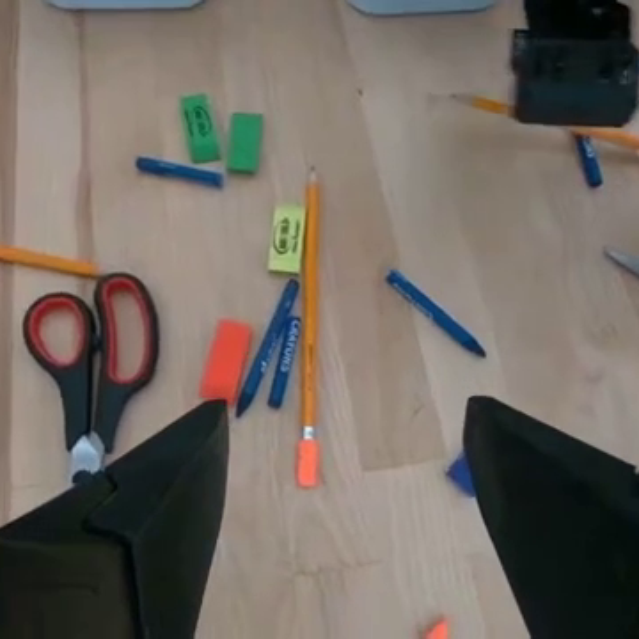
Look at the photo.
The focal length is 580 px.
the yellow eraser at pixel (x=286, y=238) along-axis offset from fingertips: 257 millimeters
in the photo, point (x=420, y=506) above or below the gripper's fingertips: below
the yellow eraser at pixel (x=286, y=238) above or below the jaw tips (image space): above
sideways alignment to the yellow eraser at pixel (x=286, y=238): 13 millimeters to the left
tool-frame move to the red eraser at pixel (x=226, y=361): 47 millimeters to the left, 79 millimeters down and 202 millimeters forward
